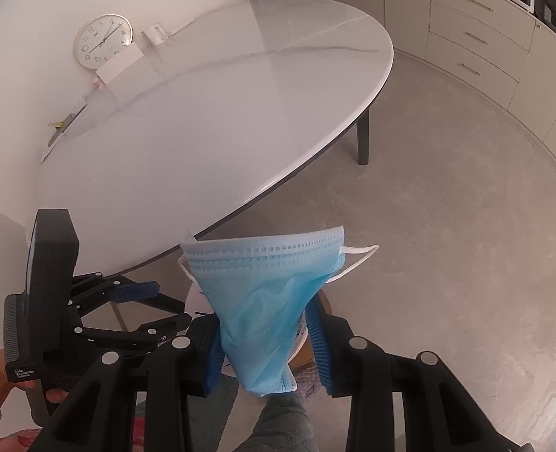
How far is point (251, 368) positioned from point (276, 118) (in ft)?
0.958

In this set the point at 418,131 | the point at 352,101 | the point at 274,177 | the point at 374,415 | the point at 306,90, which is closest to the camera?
the point at 374,415

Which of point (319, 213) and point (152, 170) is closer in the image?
point (152, 170)

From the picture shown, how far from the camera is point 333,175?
113.2cm

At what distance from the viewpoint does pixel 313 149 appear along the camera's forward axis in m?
0.266

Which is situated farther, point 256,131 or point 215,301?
point 256,131

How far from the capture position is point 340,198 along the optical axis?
3.531 feet

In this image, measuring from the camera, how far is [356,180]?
1.096 meters

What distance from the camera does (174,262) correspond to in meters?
1.118

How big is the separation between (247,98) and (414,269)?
2.941 ft

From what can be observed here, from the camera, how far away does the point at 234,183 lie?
270 mm

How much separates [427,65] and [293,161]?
7.019 feet

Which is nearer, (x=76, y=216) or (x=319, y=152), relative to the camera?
(x=319, y=152)

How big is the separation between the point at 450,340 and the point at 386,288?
1.251 ft

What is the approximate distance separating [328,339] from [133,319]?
4.411 ft

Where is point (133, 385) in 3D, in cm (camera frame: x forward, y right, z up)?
(5.8, -5.0, -5.5)

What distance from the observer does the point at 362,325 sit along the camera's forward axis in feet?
2.746

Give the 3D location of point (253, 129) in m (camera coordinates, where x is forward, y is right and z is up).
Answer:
(0.301, -0.031, 0.128)

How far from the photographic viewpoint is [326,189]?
1108 millimetres

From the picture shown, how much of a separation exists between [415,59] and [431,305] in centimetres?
196.3

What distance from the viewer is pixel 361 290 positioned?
35.19 inches

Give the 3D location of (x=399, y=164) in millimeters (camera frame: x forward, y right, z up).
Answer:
(1084, 616, 315)

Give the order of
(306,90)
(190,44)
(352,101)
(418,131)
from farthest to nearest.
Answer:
(418,131)
(190,44)
(306,90)
(352,101)
